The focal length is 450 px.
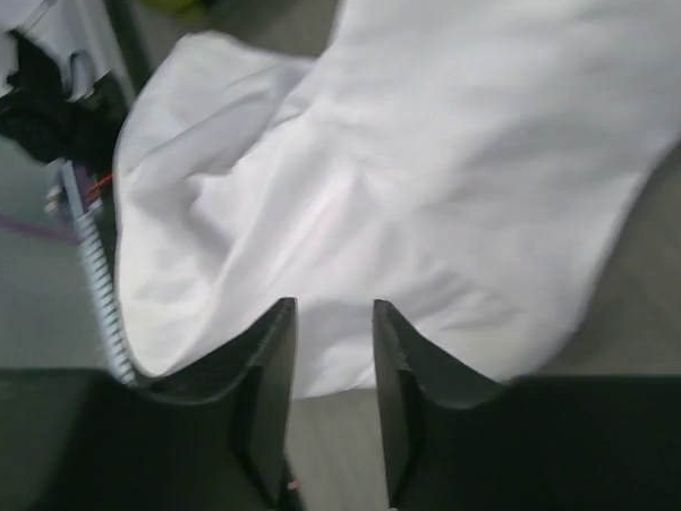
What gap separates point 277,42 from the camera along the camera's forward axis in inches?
16.65

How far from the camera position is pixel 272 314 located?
12.9cm

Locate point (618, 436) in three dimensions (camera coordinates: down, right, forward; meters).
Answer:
(0.013, 0.020, 0.032)

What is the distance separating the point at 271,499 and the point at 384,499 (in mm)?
24

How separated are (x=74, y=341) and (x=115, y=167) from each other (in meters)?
0.199

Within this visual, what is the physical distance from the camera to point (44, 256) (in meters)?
0.537

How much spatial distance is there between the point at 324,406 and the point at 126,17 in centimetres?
51.9

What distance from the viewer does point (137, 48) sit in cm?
52.0

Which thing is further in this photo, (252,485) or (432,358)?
(432,358)

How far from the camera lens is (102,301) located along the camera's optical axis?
1.553ft

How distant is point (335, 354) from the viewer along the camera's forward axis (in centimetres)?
29.8

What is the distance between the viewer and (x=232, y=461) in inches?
2.30

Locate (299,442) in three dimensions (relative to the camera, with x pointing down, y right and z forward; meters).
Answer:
(0.147, -0.032, 0.348)

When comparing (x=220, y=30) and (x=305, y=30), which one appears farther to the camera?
(x=220, y=30)

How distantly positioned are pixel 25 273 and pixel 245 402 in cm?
61.6

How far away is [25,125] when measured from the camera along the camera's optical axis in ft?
1.247

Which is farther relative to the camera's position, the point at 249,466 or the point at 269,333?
the point at 269,333

